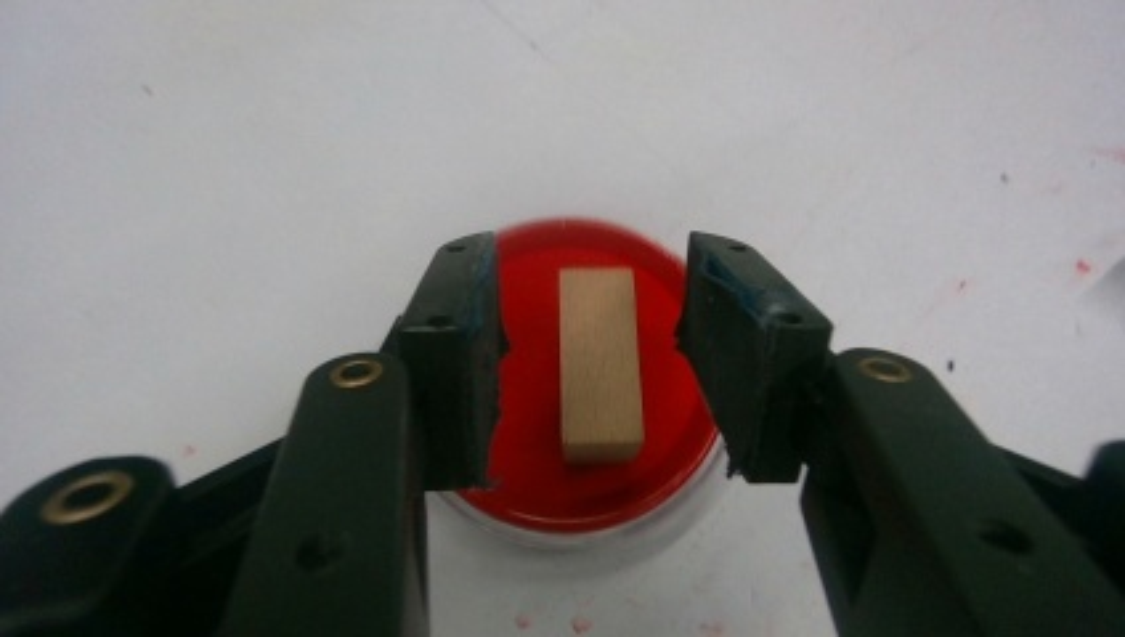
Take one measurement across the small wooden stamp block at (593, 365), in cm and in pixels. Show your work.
Physical span ≈ 1.5 cm
Edges: (562, 366), (639, 365)
Span in the image = √((639 - 562)² + (366 - 365)²) = 77 px
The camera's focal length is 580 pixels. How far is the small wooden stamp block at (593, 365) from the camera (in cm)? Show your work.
Distance from the camera = focal length · physical span / span in the image = 580 · 1.5 / 77 = 11.3 cm
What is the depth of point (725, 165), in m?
0.173
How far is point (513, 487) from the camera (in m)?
0.125
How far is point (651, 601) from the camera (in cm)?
12.7
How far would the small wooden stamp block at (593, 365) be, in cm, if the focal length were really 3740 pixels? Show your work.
Distance from the camera = focal length · physical span / span in the image = 3740 · 1.5 / 77 = 72.9 cm
